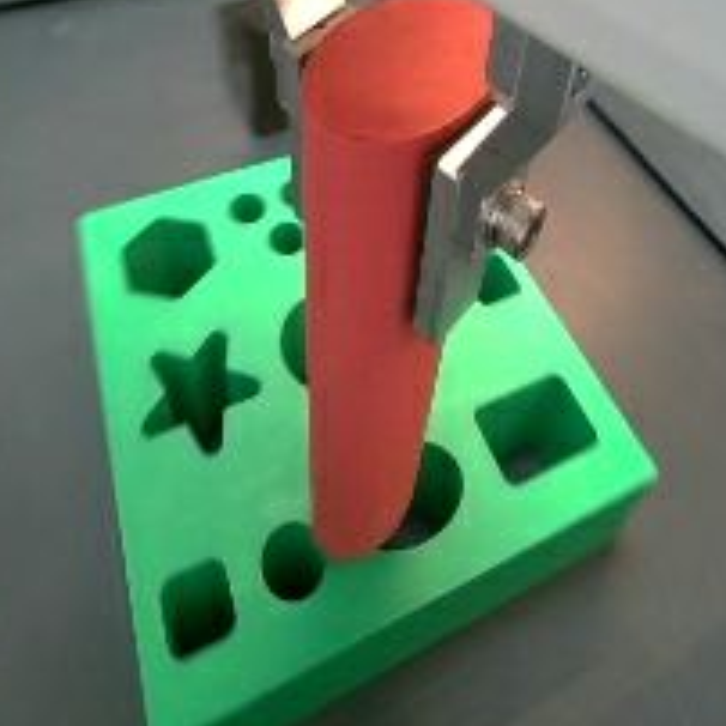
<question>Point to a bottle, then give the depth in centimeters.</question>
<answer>The camera can't see the bottle from here.</answer>
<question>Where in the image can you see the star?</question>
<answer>(192, 393)</answer>
